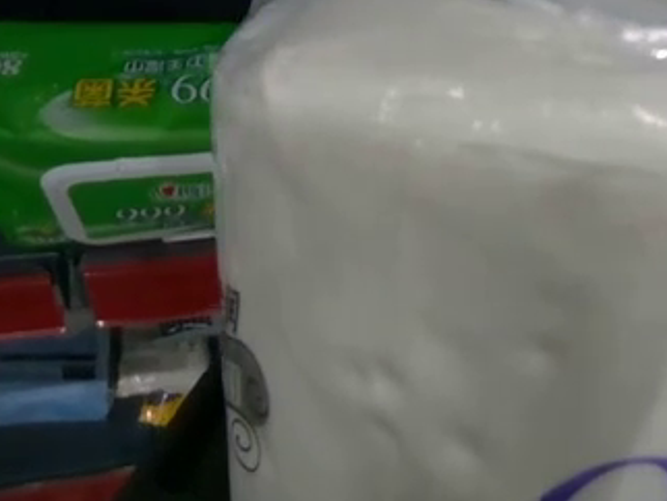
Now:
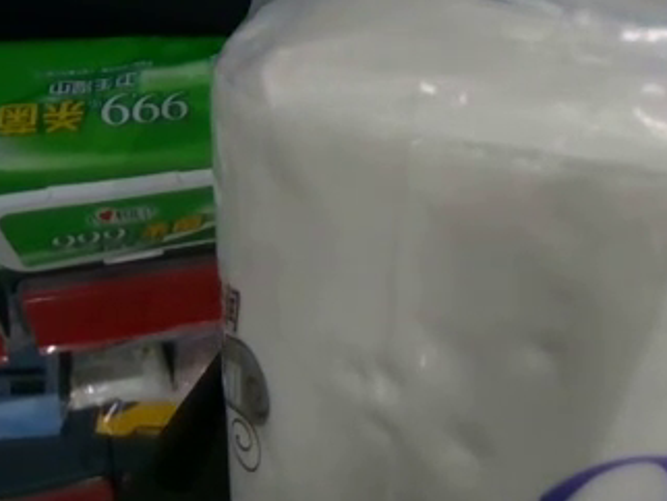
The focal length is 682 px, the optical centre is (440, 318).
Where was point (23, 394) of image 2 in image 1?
[74, 379]
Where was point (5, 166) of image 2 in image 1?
[80, 135]
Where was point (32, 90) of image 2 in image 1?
[108, 66]
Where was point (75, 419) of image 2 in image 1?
[121, 406]
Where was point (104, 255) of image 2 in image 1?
[163, 232]
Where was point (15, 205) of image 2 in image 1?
[86, 175]
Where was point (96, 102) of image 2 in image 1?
[166, 80]
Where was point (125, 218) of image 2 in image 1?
[186, 194]
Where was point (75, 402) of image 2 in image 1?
[122, 390]
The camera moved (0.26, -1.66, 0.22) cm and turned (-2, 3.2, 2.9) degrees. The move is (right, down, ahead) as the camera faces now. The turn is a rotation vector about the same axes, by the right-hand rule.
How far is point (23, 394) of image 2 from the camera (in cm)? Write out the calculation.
Same point in image 1: (74, 379)
Lens distortion: small
Without the rotation = (74, 379) rotated by (2, -3.2, -2.9) degrees = (28, 377)
Shift in y = 377 - 394 = -17 px
Pixels from centre = 377 - 318 = 59 px
Depth = (focal length × move down - pixels from centre × move ahead) / shift = (682 × (-1.66) - 59 × 0.22) / (-17) = (-1132.12 - 12.98) / (-17) = -1145.1 / (-17) = 67.4 cm
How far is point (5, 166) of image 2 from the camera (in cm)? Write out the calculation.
Same point in image 1: (80, 135)
Lens distortion: small
Without the rotation = (80, 135) rotated by (2, -3.2, -2.9) degrees = (16, 123)
Shift in y = 123 - 166 = -43 px
Pixels from centre = 123 - 318 = -195 px
Depth = (focal length × move down - pixels from centre × move ahead) / shift = (682 × (-1.66) - (-195) × 0.22) / (-43) = (-1132.12 - (-42.9)) / (-43) = -1089.22 / (-43) = 25.3 cm
